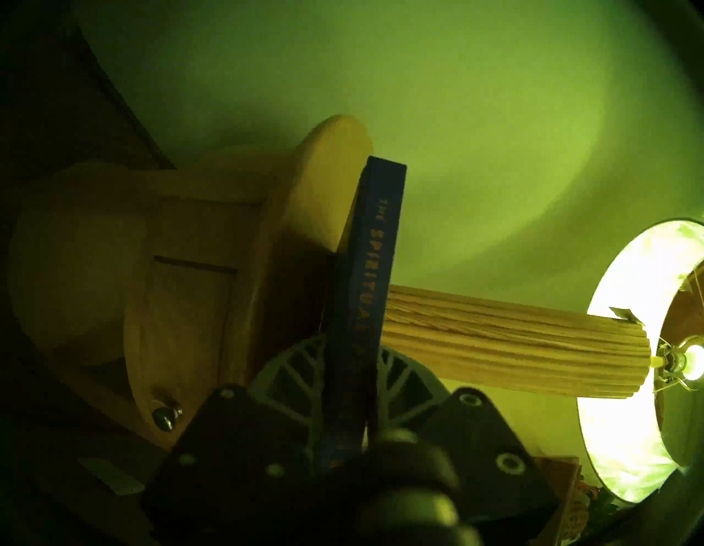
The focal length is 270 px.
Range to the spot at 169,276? about 17.4 cm
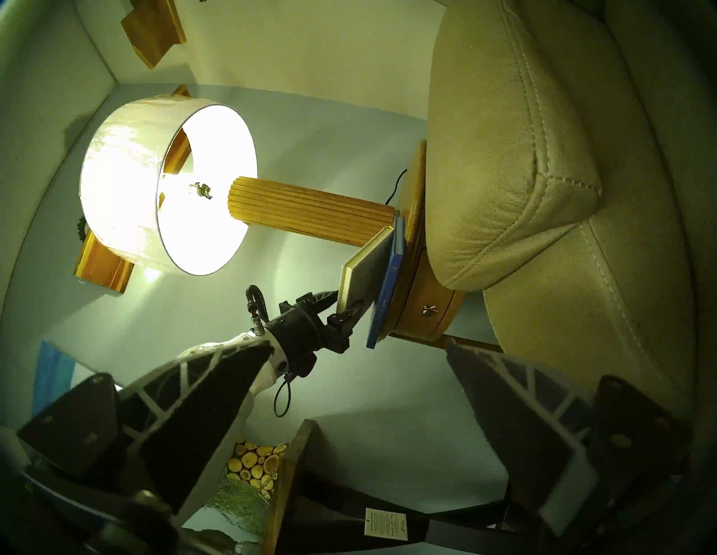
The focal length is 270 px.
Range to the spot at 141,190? about 48.9 cm
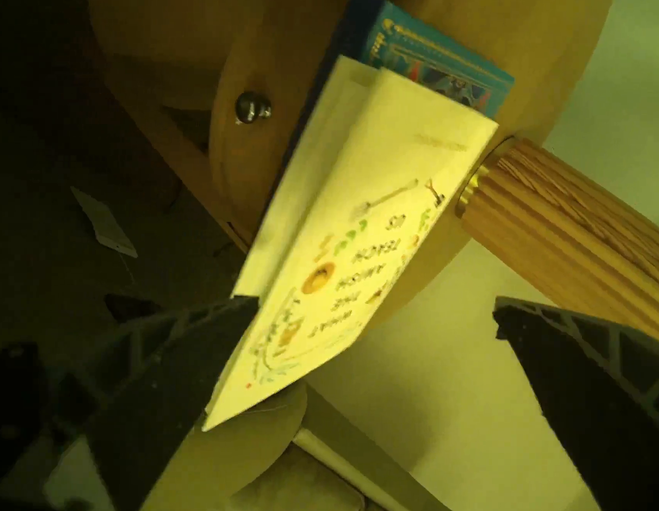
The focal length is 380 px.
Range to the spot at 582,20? about 28.5 cm
